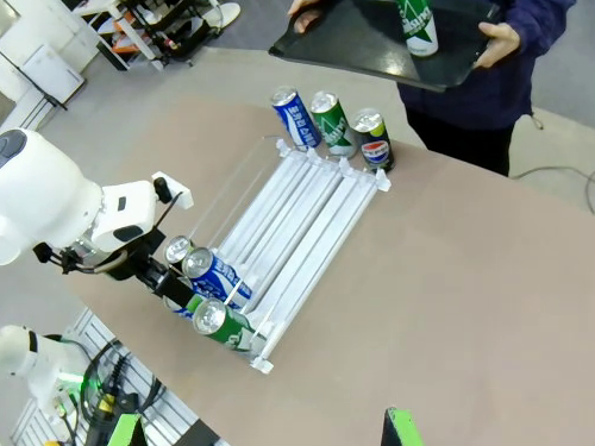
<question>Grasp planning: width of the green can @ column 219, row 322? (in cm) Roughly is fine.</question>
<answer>5</answer>
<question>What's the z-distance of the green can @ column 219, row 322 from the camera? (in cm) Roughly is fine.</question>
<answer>57</answer>
